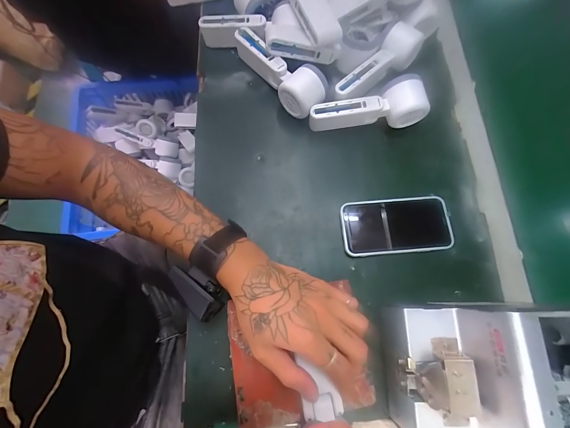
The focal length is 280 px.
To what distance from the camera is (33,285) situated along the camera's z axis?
9.83 inches

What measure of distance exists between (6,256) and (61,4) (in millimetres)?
638

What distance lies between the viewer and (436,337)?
27.5cm

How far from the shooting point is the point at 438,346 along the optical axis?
0.270 meters

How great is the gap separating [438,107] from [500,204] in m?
0.168

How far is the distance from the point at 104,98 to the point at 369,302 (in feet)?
2.873

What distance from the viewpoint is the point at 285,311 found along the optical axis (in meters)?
0.260

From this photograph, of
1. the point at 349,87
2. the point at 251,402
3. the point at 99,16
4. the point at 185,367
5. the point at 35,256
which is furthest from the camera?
the point at 99,16

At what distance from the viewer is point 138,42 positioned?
2.094 feet

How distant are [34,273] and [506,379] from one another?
41.0cm

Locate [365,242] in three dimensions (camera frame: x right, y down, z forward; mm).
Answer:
(106, 37, 373)

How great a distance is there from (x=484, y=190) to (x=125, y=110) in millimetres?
896

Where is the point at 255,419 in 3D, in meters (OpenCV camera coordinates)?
(-0.030, 0.208, 0.284)

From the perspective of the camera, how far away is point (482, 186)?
1.314ft

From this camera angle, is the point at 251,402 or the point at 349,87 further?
the point at 349,87

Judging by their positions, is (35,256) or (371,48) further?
(371,48)

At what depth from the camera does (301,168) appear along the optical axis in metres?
0.402

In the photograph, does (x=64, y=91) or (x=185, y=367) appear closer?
(x=185, y=367)

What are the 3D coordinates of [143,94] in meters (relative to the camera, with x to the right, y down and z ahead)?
(-0.406, -0.343, 0.804)

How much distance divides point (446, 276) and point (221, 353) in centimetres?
29.8

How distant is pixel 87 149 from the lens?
0.999 feet

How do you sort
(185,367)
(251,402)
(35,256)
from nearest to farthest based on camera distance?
(35,256) < (251,402) < (185,367)

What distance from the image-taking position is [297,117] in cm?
40.9
